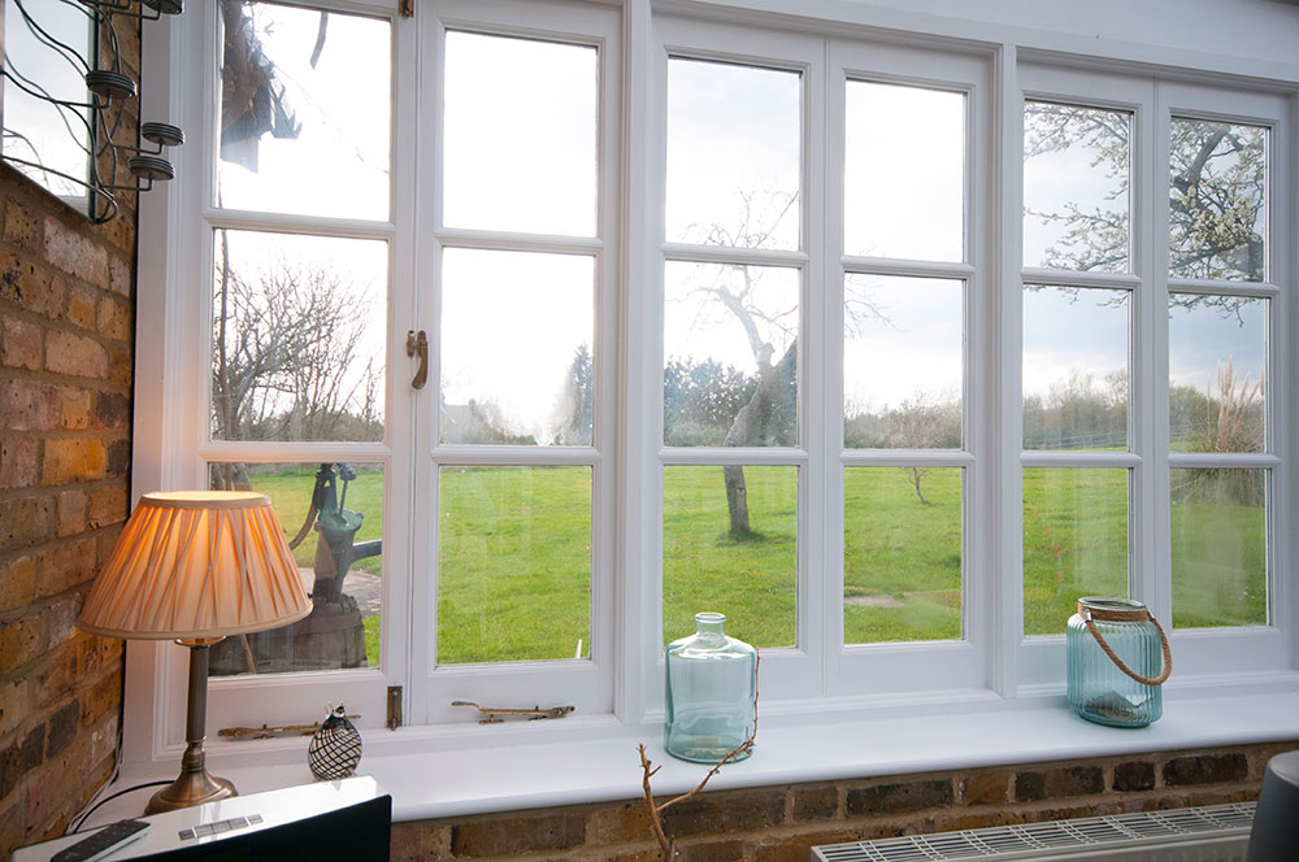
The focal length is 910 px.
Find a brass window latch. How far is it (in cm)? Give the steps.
Position in the image: (520, 713)
Endpoints: (451, 704), (570, 712)
Size in the image = √((570 − 451)² + (712 − 704)²) = 119 px
True size ≈ 21.3 cm
Distance = focal length × true size ÷ size in the image = 910 × 21.3 ÷ 119 = 162.9 cm
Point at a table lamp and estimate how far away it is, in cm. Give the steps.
Position in the image: (196, 597)
Endpoints: (173, 808), (207, 491)
Size in the image = √((207 − 173)² + (808 − 491)²) = 319 px
True size ≈ 42.9 cm
Distance = focal length × true size ÷ size in the image = 910 × 42.9 ÷ 319 = 122.4 cm
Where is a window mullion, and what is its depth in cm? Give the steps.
Position in the image: (1011, 388)
Endpoints: (1006, 695), (1011, 46)
Size in the image = √((1011 − 1006)² + (695 − 46)²) = 649 px
True size ≈ 128.8 cm
Distance = focal length × true size ÷ size in the image = 910 × 128.8 ÷ 649 = 180.6 cm
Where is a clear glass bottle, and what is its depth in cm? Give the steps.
Position in the image: (709, 693)
Endpoints: (704, 762), (716, 614)
Size in the image = √((716 − 704)² + (762 − 614)²) = 148 px
True size ≈ 25.8 cm
Distance = focal length × true size ÷ size in the image = 910 × 25.8 ÷ 148 = 158.6 cm
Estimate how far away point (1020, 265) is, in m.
1.840
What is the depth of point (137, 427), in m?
1.484
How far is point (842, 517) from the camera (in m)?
1.777
